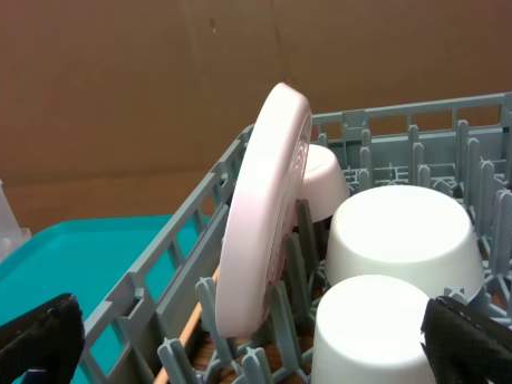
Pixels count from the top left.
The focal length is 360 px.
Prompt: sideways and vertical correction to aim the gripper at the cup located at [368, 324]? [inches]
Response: 2.0 right, 2.1 down

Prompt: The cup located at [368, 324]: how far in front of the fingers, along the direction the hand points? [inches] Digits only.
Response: 1.9

